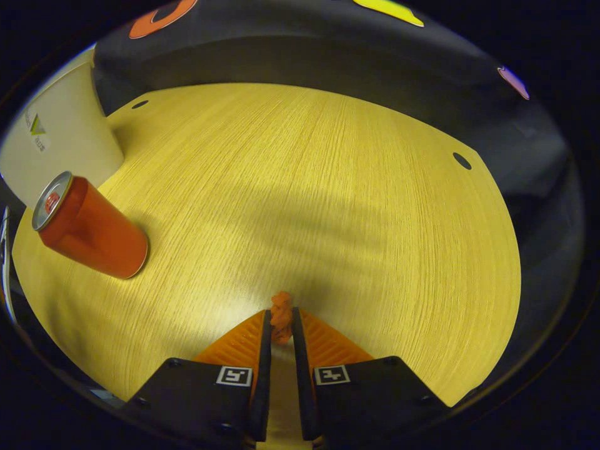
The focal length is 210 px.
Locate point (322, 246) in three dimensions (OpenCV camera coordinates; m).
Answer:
(0.020, 0.022, 0.178)

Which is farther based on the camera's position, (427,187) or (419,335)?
(427,187)

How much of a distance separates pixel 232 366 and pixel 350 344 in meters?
0.065

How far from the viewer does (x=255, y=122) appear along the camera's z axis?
26.2 cm

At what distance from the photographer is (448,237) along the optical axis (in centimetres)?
20.4

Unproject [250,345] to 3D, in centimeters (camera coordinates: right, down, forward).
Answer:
(-2.5, 7.5, 8.8)

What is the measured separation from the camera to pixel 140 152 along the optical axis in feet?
0.698

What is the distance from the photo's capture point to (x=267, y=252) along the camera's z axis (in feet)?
0.552

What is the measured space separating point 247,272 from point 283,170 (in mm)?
132

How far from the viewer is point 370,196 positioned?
215mm

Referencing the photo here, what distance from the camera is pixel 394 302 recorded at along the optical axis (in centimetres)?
15.9

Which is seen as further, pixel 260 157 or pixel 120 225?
pixel 260 157

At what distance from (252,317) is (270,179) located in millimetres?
155

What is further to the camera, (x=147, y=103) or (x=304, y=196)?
(x=147, y=103)

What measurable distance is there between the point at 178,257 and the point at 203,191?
0.272ft

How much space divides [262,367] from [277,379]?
0.079 metres

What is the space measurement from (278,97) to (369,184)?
0.279 meters

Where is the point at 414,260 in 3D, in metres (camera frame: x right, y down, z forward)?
(0.122, 0.041, 0.182)

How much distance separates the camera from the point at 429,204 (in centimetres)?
22.6

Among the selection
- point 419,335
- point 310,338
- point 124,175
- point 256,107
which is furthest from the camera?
point 256,107

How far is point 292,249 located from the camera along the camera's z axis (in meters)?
0.172

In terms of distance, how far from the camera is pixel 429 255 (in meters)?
0.188

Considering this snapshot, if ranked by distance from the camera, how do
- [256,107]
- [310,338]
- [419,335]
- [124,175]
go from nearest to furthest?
1. [310,338]
2. [419,335]
3. [124,175]
4. [256,107]
